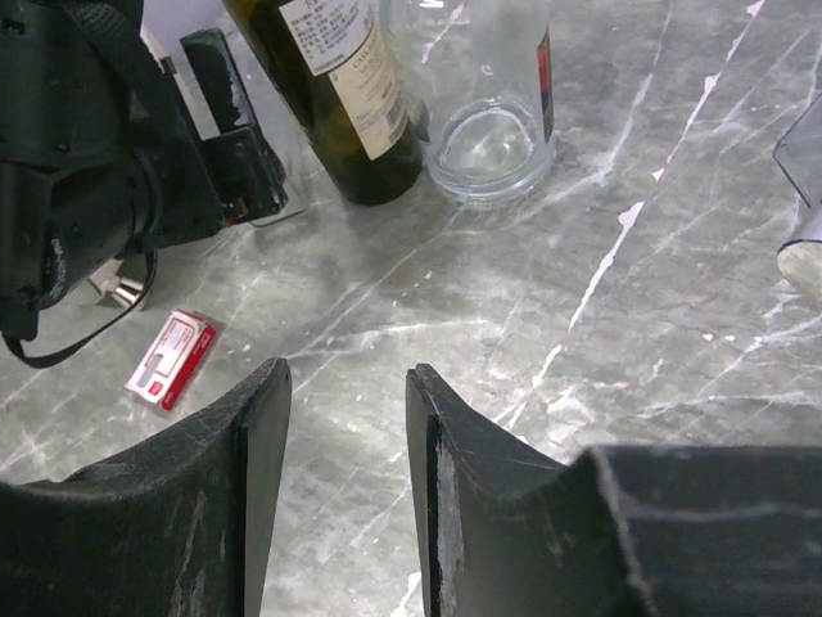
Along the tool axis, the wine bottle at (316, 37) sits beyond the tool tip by 22 centimetres.
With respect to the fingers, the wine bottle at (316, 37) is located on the left.
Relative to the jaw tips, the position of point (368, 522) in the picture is lower.
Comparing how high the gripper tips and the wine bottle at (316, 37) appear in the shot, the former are lower.
